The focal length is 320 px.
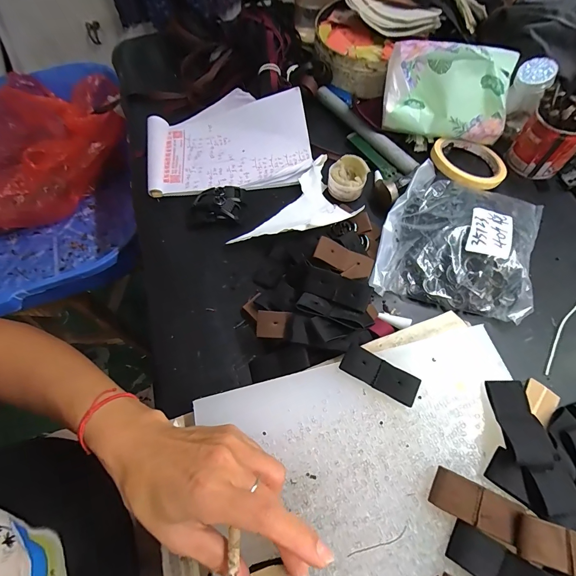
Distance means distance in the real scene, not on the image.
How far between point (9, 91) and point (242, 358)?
880 millimetres

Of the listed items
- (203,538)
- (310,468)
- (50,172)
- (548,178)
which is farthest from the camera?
(50,172)

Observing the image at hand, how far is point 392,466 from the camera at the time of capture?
9.49 inches

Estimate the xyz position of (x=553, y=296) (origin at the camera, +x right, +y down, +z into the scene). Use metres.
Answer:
(0.282, 0.009, 0.342)

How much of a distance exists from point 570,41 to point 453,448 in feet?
1.498

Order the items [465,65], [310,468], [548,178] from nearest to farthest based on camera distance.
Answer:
[310,468] → [465,65] → [548,178]

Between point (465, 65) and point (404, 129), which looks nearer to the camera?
point (465, 65)

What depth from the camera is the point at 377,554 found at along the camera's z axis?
0.716 ft

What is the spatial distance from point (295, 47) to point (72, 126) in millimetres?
501

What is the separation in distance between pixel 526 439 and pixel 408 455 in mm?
83

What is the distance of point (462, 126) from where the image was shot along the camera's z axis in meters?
0.401

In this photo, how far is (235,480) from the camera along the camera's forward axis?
0.197 m

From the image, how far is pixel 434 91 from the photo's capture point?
386 millimetres

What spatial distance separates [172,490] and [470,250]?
0.327m

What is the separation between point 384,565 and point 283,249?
28.1 centimetres

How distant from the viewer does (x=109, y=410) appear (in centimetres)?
24.4

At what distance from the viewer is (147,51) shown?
577 mm

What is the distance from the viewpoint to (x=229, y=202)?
1.306 ft

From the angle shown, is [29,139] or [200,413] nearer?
[200,413]

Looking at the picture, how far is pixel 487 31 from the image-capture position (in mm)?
419

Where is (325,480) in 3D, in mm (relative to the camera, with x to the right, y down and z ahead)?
(28, 143, 239)

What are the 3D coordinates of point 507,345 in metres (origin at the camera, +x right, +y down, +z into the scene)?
(0.220, 0.058, 0.322)

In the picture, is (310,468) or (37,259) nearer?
(310,468)
